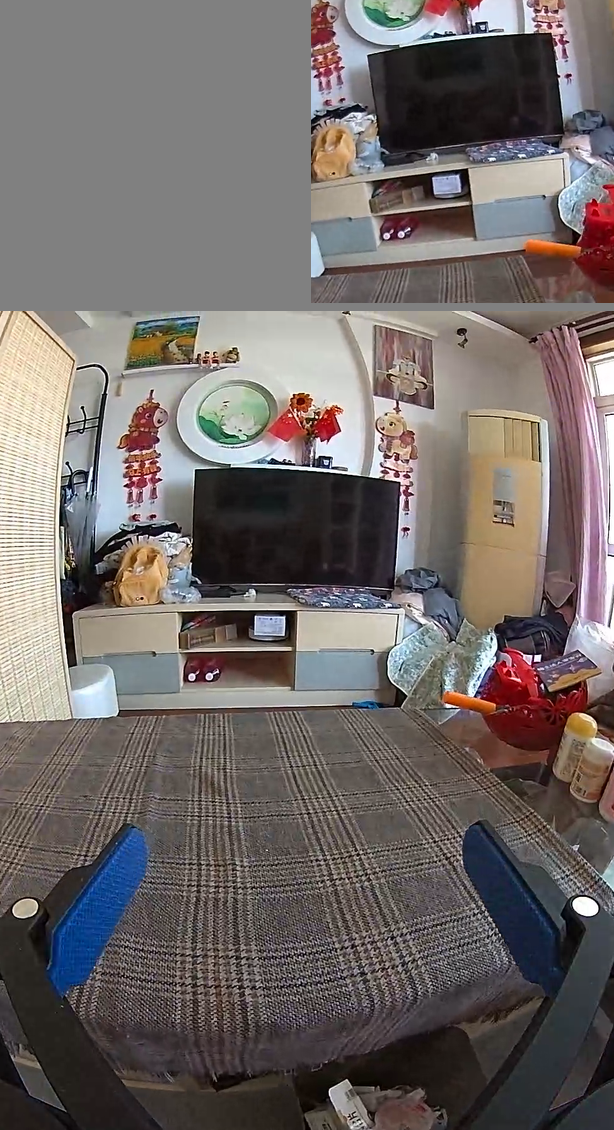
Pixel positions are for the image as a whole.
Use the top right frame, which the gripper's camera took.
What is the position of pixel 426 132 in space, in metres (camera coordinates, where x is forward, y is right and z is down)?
(2.023, -0.201, -0.114)

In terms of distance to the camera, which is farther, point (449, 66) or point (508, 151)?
point (449, 66)

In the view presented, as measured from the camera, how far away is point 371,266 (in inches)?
66.70

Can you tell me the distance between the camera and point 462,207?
2.002 meters

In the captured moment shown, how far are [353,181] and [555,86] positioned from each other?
1239 millimetres

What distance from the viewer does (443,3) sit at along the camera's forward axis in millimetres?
2057

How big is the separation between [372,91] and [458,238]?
1.090 metres

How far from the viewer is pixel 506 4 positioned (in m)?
2.113

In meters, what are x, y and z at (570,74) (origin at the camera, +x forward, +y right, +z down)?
(2.135, 0.676, -0.510)

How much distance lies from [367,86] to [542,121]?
1.090 metres

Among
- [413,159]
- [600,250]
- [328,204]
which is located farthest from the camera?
[413,159]

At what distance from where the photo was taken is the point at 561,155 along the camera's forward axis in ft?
5.370

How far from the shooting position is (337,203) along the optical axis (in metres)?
1.670

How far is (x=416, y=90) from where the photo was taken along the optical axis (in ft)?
6.565

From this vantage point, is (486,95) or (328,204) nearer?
(328,204)

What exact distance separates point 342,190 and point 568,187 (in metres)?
1.103

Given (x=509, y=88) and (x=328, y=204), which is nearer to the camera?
(x=328, y=204)

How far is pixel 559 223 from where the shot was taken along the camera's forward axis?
166.8 cm

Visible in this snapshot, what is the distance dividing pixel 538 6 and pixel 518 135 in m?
0.872

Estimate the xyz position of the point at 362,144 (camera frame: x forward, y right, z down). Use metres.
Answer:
(1.911, -0.551, -0.050)

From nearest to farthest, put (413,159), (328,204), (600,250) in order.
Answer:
(600,250) → (328,204) → (413,159)

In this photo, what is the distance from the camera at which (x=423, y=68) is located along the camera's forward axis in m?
1.989

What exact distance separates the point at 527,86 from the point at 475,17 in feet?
1.845
